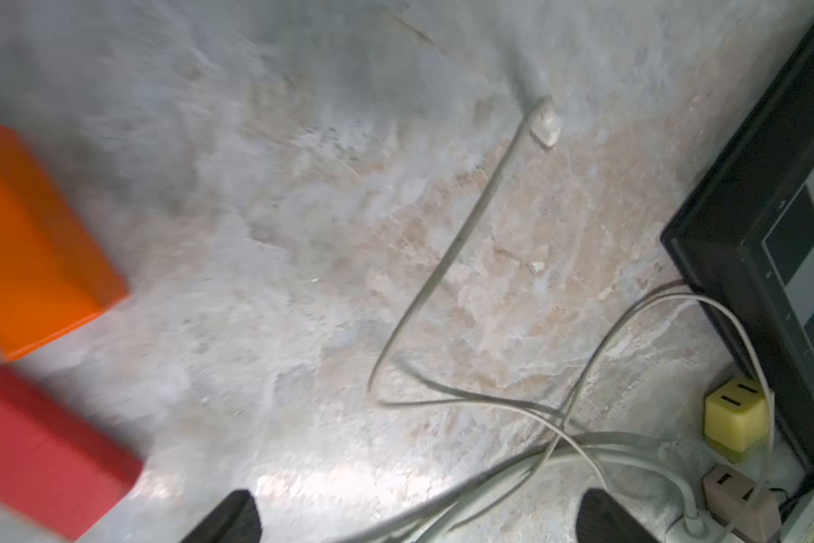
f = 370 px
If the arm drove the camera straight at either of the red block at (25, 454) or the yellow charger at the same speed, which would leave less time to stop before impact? the red block
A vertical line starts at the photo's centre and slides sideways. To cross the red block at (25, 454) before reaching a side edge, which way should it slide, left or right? left
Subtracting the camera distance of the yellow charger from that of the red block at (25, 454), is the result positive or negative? negative
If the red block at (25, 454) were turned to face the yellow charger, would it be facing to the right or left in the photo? right
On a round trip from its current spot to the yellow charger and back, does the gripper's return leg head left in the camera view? yes
